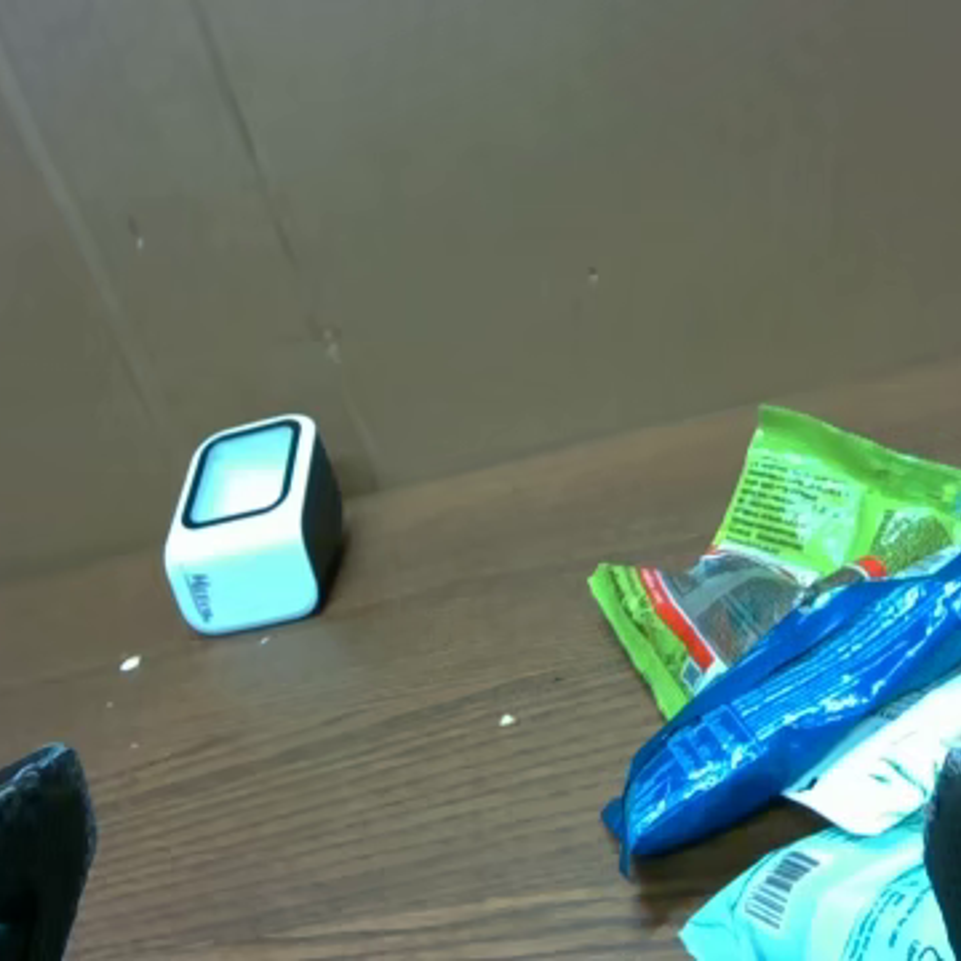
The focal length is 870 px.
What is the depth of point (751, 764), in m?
0.276
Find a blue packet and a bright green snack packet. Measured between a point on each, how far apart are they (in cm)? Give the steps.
Blue packet: pixel (852, 652), depth ≈ 28.8 cm
Bright green snack packet: pixel (847, 508), depth ≈ 38.5 cm
Difference in the image plane ≈ 5.8 cm
Depth difference = 38.5 − 28.8 = 9.7 cm
Straight-line distance = √(difference in the image plane² + depth difference²) = √(5.8² + 9.7²) = 11.3 cm
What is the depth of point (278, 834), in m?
0.364
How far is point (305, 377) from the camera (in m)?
0.628
